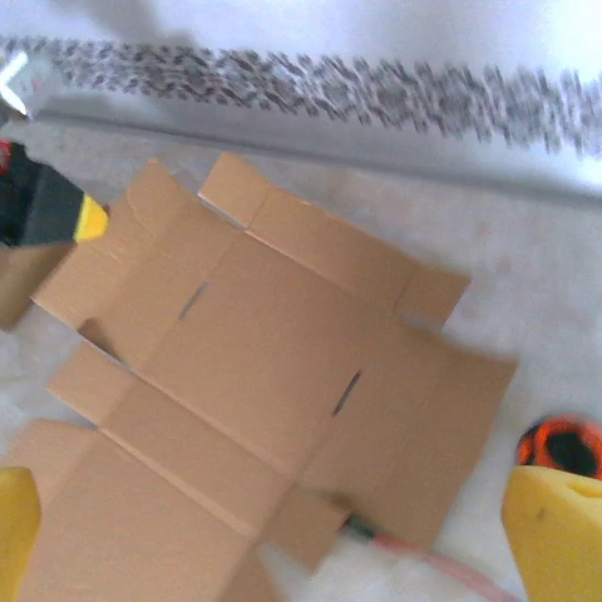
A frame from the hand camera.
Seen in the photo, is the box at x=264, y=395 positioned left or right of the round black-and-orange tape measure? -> Left
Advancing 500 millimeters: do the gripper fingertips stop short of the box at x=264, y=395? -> Nope
